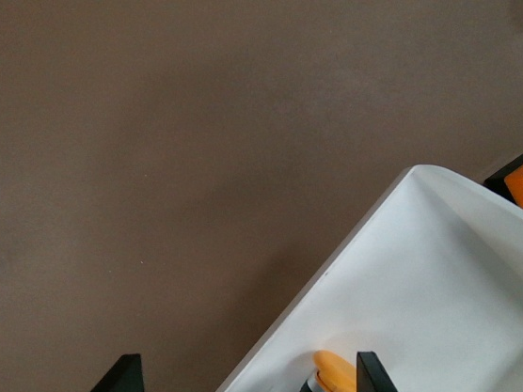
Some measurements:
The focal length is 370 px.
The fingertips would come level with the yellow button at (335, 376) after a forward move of 1.5cm.
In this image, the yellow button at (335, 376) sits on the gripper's right.
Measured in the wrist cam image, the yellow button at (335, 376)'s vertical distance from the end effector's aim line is 1.7cm down.
